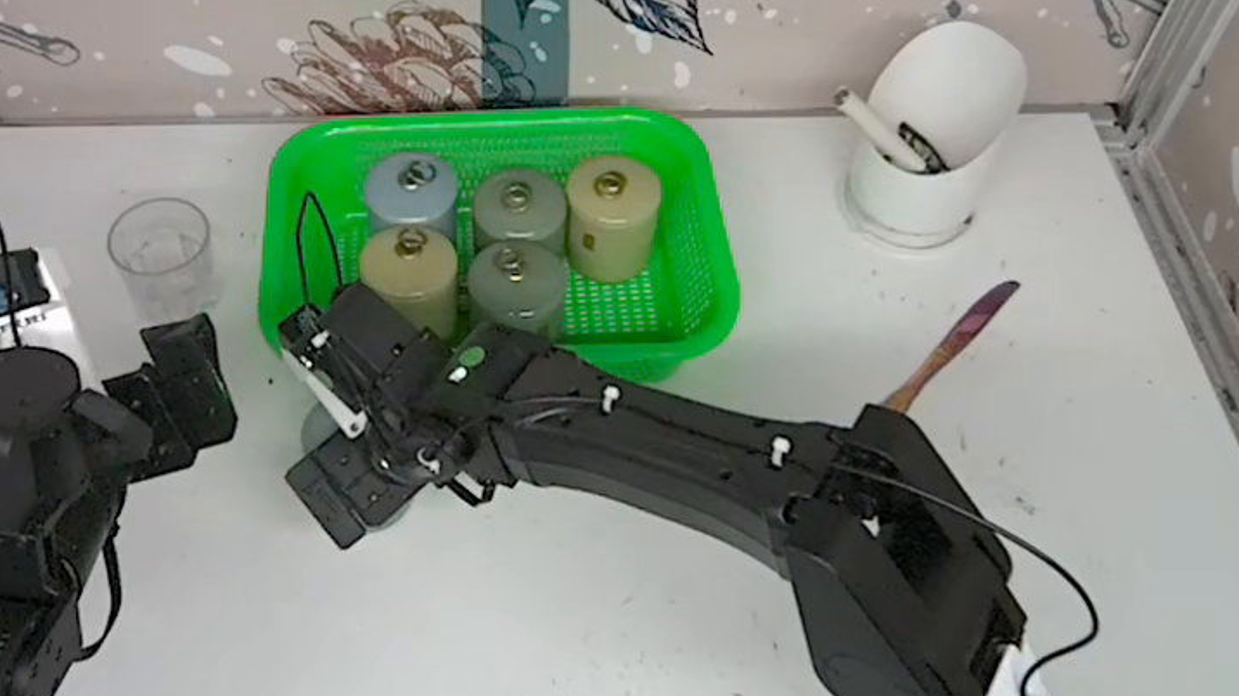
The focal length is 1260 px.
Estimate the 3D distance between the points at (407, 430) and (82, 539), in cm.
18.2
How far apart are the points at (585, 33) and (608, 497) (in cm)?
64.5
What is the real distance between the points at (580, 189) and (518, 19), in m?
0.236
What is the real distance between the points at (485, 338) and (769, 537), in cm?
21.3
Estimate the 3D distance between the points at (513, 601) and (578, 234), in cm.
31.0
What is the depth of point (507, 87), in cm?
125.7
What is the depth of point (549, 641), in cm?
90.1
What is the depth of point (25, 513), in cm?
55.3
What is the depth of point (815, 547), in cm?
53.7
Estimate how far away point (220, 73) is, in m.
1.235
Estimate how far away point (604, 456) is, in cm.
62.6
